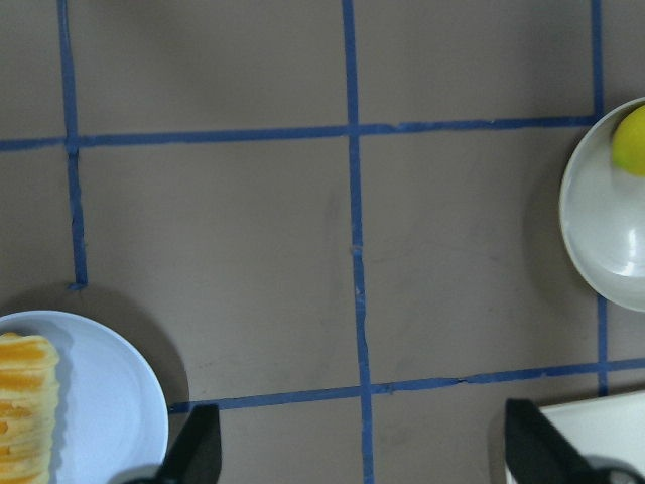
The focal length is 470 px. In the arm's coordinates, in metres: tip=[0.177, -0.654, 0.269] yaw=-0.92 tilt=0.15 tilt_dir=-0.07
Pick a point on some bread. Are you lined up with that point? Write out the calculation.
Bread: at (27, 357)
Going straight down, the gripper lands at: (308, 307)
Gap right in the image ≈ -0.229 m
Gap up in the image ≈ -0.029 m
Image right, in the arm's axes = (cos(yaw), sin(yaw)) = (cos(-0.92), sin(-0.92)) = (0.606, -0.796)
Image up, in the arm's axes = (-sin(yaw), cos(yaw)) = (0.796, 0.606)
Move = gap right * image right + gap up * image up = -0.229 * (0.606, -0.796) + (-0.029) * (0.796, 0.606) = (-0.162, 0.165) m
Target = tip + move = (0.177, -0.654) + (-0.162, 0.165) = (0.015, -0.489) m
Distance to move = sqrt((-0.162)^2 + 0.165^2) = 0.231 m
Lined up (within 0.02 m)? 0.231 >= 0.02, so no
